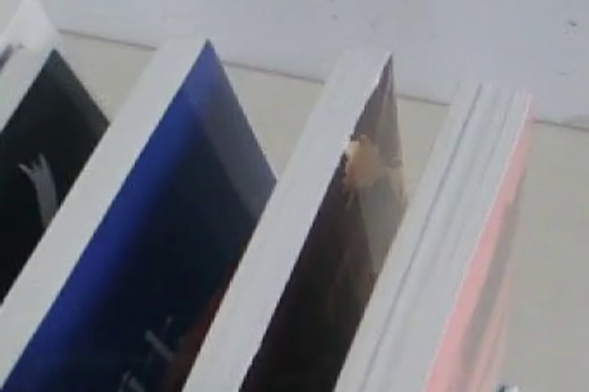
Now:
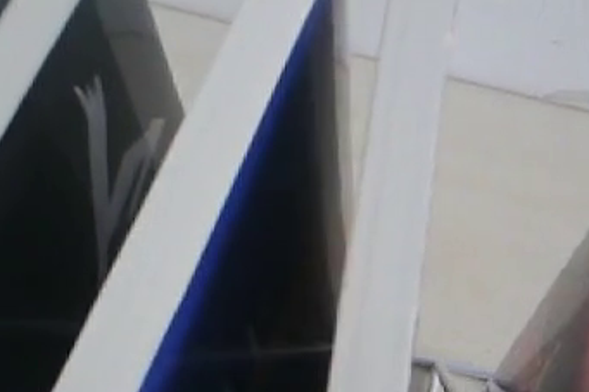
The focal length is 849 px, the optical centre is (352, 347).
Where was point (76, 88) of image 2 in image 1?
[21, 165]
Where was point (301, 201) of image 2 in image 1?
[206, 237]
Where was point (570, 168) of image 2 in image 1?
[587, 188]
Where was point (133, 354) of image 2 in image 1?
[14, 349]
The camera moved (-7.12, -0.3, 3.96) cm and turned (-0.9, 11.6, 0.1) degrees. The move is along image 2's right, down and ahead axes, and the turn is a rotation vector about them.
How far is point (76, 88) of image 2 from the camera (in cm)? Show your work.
In image 1: (21, 165)
Lens distortion: small
Without the rotation = (21, 165) rotated by (0.9, -11.6, -0.1) degrees = (-199, 131)
Disparity in x = -199 - 76 = -275 px
Pixels from centre = -199 - 352 = -551 px
Depth = (focal length * move right - pixels from centre * move ahead) / disparity = (849 * (-7.12) - (-551) * 3.96) / (-275) = (-6044.88 - (-2181.96)) / (-275) = -3862.92 / (-275) = 14.0 cm
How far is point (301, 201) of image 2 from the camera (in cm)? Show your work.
In image 1: (206, 237)
Lens distortion: small
Without the rotation = (206, 237) rotated by (0.9, -11.6, -0.1) degrees = (19, 217)
Disparity in x = 19 - 301 = -282 px
Pixels from centre = 19 - 352 = -333 px
Depth = (focal length * move right - pixels from centre * move ahead) / disparity = (849 * (-7.12) - (-333) * 3.96) / (-282) = (-6044.88 - (-1318.68)) / (-282) = -4726.2 / (-282) = 16.8 cm
